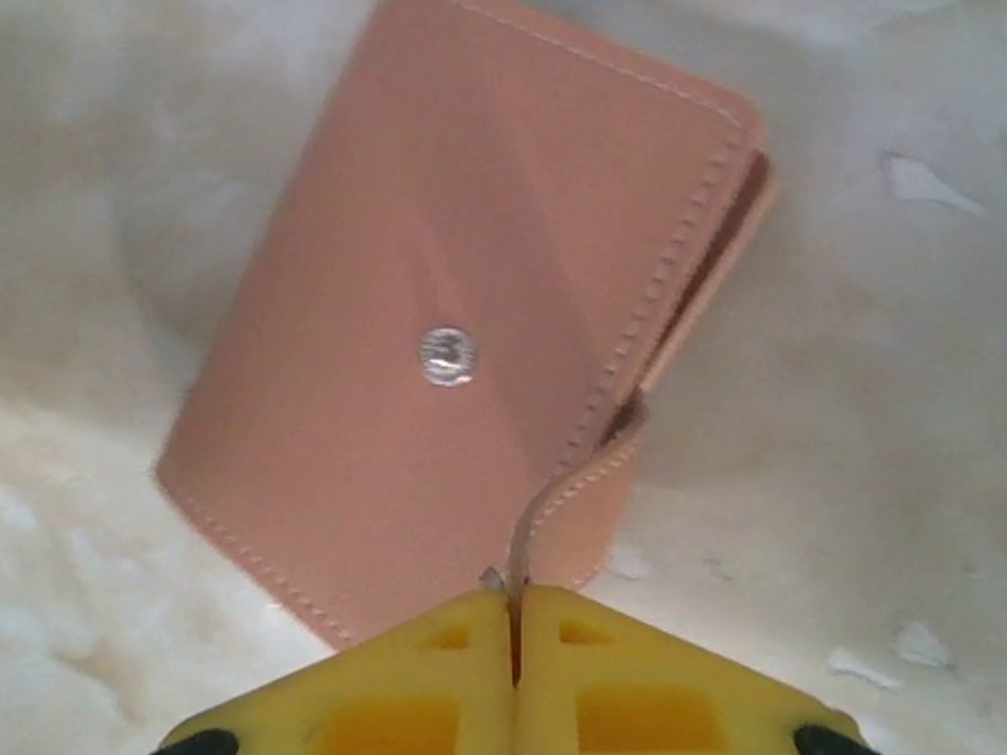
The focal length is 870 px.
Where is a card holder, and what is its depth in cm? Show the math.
Location: (515, 210)
Edges: (321, 637), (599, 36)
Size in pixels = sqrt((599 - 321)^2 + (637 - 36)^2) = 662 px
Actual size ≈ 10.5 cm
Distance from the camera = focal length * actual size / size in pixels = 870 * 10.5 / 662 = 13.8 cm
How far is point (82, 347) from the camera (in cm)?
18.6
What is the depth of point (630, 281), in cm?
12.3
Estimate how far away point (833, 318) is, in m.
0.140
